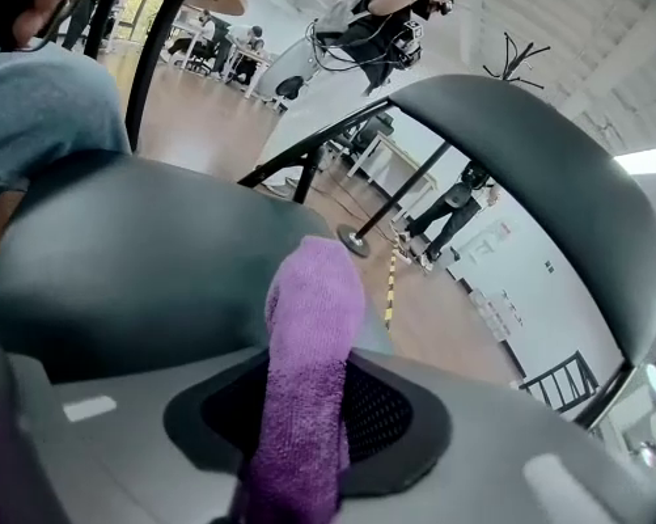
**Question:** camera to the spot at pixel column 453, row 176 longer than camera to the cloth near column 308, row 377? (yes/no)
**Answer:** yes

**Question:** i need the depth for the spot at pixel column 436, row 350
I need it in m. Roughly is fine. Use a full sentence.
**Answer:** Seen from the camera, the spot at pixel column 436, row 350 lies at a depth of 1.13 m.

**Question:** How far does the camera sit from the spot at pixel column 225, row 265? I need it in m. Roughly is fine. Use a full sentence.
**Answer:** The spot at pixel column 225, row 265 lies at roughly 0.15 m from the camera.

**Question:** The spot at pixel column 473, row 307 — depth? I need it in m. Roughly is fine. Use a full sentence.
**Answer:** Relative to the camera, the spot at pixel column 473, row 307 sits at a depth of 2.59 m.

